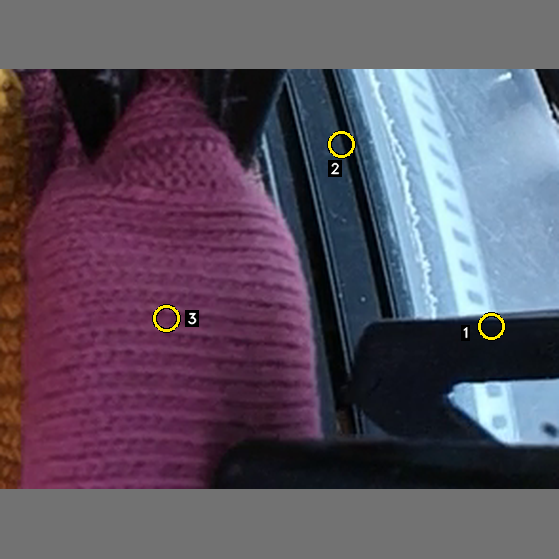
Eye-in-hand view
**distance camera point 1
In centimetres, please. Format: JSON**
{"answer_cm": 9.5}

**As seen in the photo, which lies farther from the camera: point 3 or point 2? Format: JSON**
{"answer": "point 2"}

